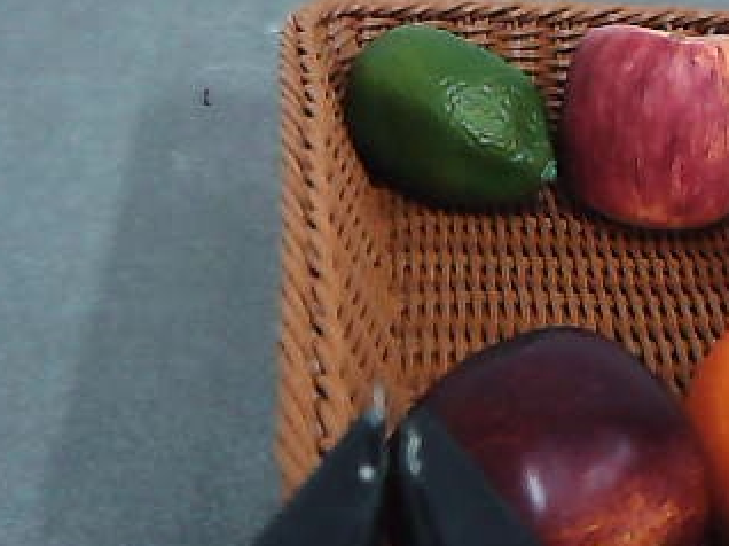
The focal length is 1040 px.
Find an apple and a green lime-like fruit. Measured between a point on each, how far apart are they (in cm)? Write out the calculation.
Apple: at (665, 113), depth ≈ 33.7 cm
Green lime-like fruit: at (448, 120), depth ≈ 35.3 cm
Offset across the image ≈ 7.0 cm
Depth offset = 35.3 − 33.7 = 1.6 cm
Distance = √(offset across the image² + depth offset²) = √(7.0² + 1.6²) = 7.2 cm
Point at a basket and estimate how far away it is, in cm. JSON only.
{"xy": [397, 285], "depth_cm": 34.0}
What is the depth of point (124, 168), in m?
0.41
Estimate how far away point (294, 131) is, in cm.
31.3
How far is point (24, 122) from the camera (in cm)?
43.8
